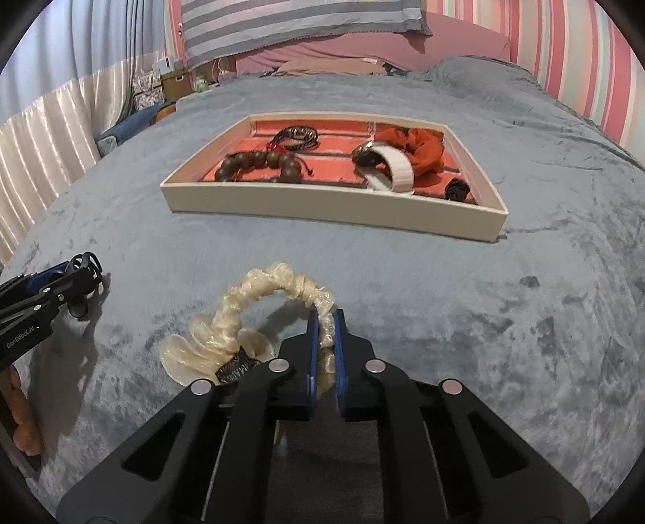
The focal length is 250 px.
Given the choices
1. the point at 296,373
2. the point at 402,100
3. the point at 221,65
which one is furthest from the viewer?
the point at 221,65

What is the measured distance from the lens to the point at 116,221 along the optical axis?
0.233 metres

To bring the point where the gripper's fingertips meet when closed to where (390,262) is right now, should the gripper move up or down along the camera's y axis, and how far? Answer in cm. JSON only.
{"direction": "up", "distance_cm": 3.3}

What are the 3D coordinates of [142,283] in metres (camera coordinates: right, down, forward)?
(-0.147, 0.022, 0.164)

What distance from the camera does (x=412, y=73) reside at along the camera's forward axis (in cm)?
112.8

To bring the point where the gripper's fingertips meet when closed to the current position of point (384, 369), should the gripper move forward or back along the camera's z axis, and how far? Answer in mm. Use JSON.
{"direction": "back", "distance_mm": 55}

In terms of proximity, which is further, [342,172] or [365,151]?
[342,172]

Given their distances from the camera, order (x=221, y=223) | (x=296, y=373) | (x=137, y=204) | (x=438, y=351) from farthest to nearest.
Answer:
(x=137, y=204) > (x=221, y=223) > (x=438, y=351) > (x=296, y=373)

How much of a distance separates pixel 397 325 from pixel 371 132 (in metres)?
0.324

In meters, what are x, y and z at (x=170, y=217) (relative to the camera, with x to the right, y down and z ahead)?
(-0.160, -0.041, 0.225)

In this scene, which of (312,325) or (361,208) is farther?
(361,208)

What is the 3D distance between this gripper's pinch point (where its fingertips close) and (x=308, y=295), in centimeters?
2.1

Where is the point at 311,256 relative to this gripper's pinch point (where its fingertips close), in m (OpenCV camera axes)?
(-0.009, -0.037, 0.051)

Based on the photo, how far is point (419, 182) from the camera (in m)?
0.253

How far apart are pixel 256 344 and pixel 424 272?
12.1cm

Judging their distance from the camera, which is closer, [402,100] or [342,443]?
[342,443]

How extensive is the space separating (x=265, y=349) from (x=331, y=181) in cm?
18.7

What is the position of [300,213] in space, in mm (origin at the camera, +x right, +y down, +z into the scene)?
(-18, -36, 204)

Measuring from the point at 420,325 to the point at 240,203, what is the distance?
172 mm

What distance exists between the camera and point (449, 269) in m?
0.168

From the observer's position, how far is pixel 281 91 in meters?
0.707

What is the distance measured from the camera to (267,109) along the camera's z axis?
0.525 metres

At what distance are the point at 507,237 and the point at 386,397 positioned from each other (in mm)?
212

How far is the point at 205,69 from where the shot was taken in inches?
55.03

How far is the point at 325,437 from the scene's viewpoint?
3.79 inches

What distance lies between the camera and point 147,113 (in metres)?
1.246

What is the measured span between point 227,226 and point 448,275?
18.5cm
